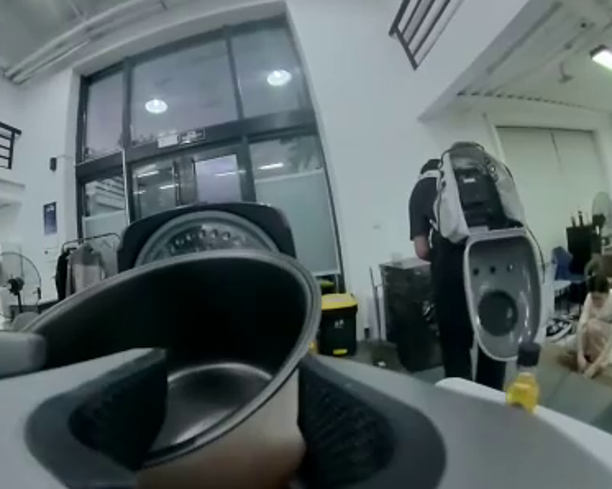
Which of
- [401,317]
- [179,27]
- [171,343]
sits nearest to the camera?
[171,343]

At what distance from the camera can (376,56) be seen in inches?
108.85

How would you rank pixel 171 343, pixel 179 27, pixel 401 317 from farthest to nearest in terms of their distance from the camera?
1. pixel 179 27
2. pixel 401 317
3. pixel 171 343

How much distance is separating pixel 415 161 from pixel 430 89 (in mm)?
796

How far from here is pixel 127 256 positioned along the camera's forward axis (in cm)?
28.3

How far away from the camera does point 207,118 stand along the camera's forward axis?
111.58 inches

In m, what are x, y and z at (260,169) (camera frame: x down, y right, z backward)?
(-0.916, -0.534, -2.927)

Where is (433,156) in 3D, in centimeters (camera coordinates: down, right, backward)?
(-98.3, 152.2, -280.9)

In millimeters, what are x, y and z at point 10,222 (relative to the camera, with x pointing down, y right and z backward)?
(-321, -4548, -2127)

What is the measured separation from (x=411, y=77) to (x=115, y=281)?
3.497m

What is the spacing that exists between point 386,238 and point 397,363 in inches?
49.60

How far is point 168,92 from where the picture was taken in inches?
109.60

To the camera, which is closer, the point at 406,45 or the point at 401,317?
the point at 401,317

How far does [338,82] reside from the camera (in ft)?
8.931

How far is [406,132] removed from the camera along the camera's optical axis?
2.781 m

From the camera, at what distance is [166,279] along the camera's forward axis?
0.163m

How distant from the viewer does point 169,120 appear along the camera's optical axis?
2.778 meters

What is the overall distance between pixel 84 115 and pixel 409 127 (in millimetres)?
4687

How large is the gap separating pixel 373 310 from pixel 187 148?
2.952 meters

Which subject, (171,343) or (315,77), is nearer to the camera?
(171,343)

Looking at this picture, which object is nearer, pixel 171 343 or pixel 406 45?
pixel 171 343

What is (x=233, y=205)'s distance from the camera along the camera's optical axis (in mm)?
328

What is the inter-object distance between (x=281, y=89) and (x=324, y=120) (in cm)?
84.7
